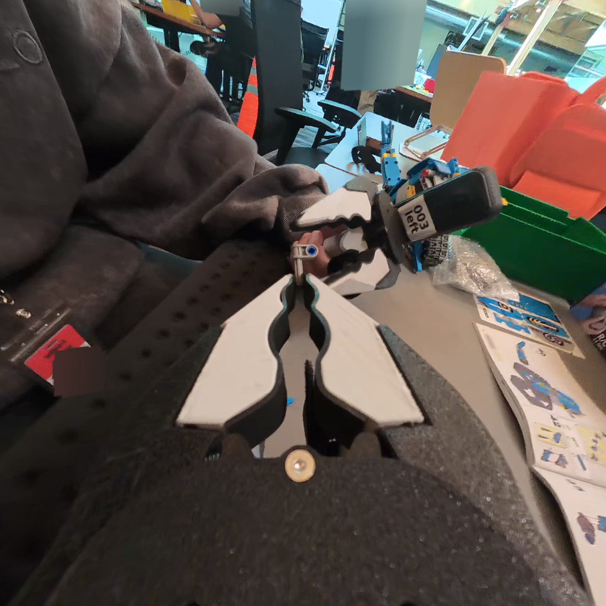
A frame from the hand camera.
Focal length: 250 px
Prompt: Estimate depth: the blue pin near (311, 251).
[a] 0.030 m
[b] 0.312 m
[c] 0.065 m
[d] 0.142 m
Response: [d]

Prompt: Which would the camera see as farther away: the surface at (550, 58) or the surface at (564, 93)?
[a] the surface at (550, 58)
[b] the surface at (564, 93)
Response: [a]

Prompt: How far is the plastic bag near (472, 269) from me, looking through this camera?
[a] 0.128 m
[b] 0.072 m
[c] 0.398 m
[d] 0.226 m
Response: [c]

